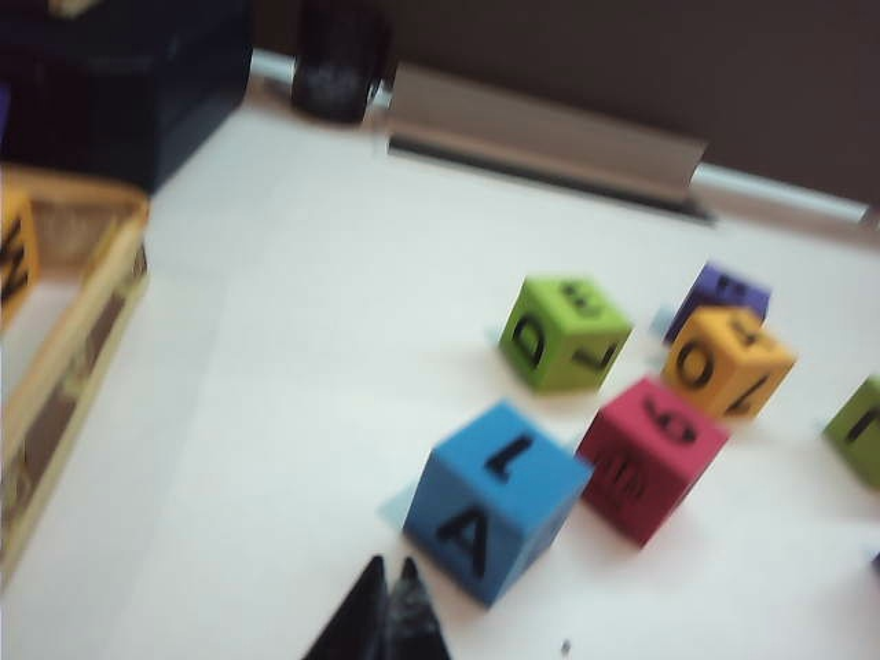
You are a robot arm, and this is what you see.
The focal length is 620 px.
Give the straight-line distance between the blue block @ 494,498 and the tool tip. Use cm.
13.9 cm
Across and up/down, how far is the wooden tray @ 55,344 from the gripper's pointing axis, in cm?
Left: 14.4 cm; down: 4.2 cm
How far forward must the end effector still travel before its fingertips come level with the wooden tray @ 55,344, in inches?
5.6 in
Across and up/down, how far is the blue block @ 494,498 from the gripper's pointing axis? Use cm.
Right: 2.4 cm; down: 8.6 cm
